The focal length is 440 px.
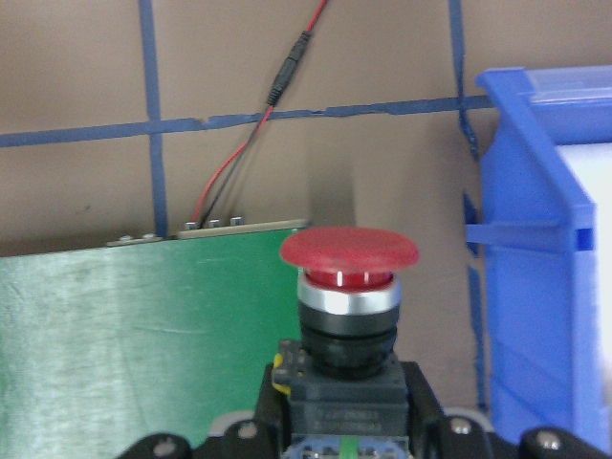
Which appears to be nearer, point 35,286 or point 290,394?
point 290,394

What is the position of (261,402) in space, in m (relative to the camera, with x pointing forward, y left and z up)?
(0.125, 0.013, -0.049)

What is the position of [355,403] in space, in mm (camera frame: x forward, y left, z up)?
(121, -13, -47)

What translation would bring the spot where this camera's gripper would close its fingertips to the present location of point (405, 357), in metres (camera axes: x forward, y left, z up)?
(0.189, -0.065, -0.042)

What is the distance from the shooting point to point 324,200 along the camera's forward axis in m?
0.345

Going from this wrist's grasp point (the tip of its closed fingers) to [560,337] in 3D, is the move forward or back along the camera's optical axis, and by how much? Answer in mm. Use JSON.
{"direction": "forward", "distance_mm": 72}

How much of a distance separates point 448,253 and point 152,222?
9.11 inches

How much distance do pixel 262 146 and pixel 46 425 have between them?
9.28 inches

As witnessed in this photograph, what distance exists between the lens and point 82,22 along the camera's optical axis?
13.39 inches

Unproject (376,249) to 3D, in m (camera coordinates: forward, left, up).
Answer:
(0.126, -0.019, -0.006)

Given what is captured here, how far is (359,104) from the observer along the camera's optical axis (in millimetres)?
344

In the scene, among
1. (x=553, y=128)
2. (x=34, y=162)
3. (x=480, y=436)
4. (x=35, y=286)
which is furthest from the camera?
(x=34, y=162)

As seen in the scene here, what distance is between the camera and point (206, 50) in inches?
13.45

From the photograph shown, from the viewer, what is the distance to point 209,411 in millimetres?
277

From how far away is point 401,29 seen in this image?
0.343m

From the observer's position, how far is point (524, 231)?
0.832ft

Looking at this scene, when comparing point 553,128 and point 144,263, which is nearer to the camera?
point 144,263

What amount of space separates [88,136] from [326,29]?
20.1 centimetres

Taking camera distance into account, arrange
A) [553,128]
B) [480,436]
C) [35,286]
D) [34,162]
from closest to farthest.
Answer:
[480,436] → [35,286] → [553,128] → [34,162]

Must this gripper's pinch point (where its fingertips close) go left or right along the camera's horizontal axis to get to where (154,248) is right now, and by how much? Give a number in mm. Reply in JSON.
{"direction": "left", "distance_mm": 106}

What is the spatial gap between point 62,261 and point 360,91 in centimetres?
24.0

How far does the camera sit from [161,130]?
342 millimetres

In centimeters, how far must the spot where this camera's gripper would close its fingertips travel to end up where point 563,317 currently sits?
13.5

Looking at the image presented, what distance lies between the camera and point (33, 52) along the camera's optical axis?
340mm

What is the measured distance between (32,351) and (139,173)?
14.3cm

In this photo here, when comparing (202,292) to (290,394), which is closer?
(290,394)

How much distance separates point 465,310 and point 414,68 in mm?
192
